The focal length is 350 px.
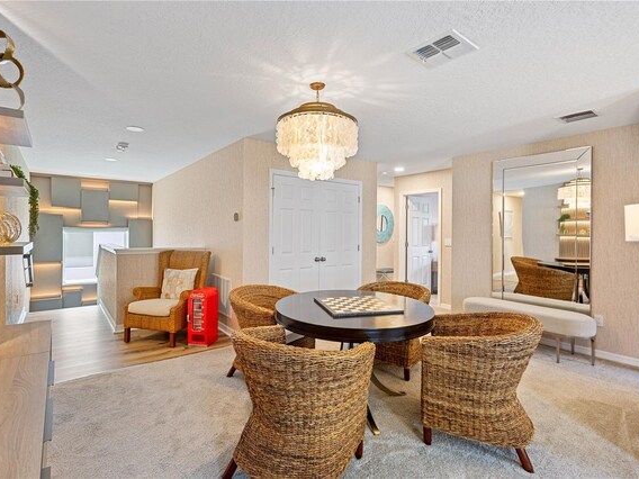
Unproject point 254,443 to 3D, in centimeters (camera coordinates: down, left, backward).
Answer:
(96, 31, -165)

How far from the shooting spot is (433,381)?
2080mm

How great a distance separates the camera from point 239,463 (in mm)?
1678

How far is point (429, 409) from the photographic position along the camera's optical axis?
6.90 ft

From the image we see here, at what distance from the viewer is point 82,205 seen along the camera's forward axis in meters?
6.96

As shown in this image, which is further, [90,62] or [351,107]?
[351,107]

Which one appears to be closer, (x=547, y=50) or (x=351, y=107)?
(x=547, y=50)

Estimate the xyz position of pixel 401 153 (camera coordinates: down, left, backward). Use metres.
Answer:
(-1.19, -1.12, -4.91)

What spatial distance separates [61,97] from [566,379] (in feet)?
16.4

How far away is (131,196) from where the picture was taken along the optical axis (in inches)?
298

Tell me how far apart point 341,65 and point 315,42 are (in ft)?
1.10

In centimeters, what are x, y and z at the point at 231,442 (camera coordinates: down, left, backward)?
(124, 54, -213)

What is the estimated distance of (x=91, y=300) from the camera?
23.0 feet

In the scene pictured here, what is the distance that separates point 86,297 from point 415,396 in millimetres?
6891

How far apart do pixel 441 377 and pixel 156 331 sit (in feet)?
11.6

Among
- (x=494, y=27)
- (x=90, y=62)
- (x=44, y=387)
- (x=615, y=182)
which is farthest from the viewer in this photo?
(x=615, y=182)

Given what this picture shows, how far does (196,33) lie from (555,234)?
13.8ft

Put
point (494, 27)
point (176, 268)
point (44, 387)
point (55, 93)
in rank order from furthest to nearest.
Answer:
point (176, 268) > point (55, 93) > point (494, 27) > point (44, 387)

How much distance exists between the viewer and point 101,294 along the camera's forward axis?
5.78m

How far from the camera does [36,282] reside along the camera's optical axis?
21.3ft

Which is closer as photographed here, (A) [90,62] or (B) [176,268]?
(A) [90,62]

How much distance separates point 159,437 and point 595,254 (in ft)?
14.5

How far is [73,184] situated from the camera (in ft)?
22.6
